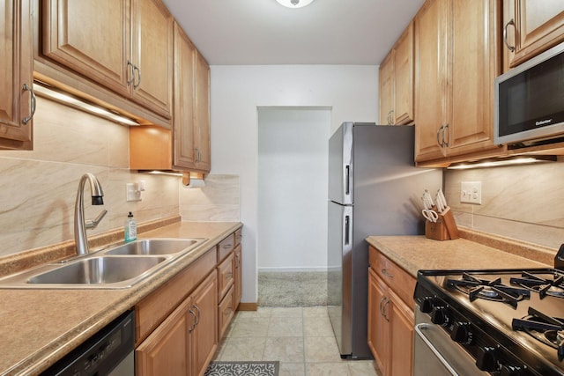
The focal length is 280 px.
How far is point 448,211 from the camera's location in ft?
5.55

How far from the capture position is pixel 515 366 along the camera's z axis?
0.64 m

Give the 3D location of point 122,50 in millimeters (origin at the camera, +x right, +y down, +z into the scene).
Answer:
(-755, -649, 1319)

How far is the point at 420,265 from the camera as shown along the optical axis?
48.2 inches

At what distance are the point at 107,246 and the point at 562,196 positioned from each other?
219cm

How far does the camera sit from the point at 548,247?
4.06 feet

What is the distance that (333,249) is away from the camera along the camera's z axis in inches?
87.4

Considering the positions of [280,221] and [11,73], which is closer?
[11,73]

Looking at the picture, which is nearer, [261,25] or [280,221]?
[261,25]

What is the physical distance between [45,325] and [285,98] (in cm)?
242

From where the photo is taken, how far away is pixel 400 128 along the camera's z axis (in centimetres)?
190

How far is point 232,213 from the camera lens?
269 centimetres

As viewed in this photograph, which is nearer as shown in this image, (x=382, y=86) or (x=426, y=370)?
(x=426, y=370)

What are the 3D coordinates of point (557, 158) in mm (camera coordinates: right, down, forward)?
(1187, -125, 1204)

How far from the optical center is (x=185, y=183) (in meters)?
2.41

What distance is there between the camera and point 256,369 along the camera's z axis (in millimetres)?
1845

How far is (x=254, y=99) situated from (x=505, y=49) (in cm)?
198

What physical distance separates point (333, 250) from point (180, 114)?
1.55 meters

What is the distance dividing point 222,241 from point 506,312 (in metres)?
1.63

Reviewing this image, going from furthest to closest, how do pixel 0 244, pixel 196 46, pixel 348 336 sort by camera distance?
pixel 196 46 → pixel 348 336 → pixel 0 244

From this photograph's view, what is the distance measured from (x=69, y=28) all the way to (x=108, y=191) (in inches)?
37.1

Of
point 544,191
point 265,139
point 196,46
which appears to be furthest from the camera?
point 265,139

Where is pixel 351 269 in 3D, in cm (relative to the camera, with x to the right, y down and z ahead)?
(47, 56, 190)
